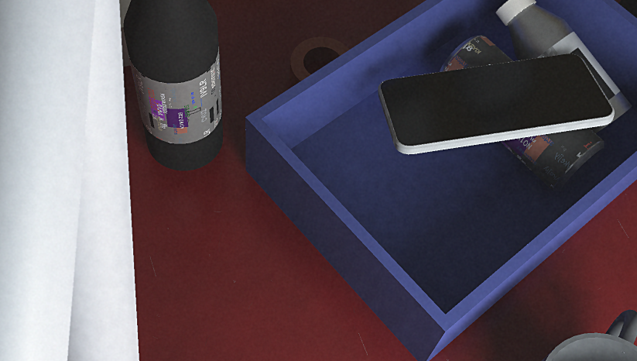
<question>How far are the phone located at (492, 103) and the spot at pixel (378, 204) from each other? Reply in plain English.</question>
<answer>Somewhere around 11.5 cm.</answer>
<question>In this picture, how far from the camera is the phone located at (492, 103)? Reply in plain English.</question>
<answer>Depth: 59.2 cm.</answer>
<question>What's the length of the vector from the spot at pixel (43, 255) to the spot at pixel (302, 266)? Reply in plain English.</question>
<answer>I'd say 38.0 cm.</answer>
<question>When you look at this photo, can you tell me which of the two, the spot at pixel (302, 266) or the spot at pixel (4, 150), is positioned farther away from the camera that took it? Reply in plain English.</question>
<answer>The more distant is the spot at pixel (302, 266).</answer>
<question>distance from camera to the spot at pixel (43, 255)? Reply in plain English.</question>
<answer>About 22.7 cm from the camera.</answer>
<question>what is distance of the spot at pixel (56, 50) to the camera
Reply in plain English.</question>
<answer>Approximately 22.2 cm.</answer>
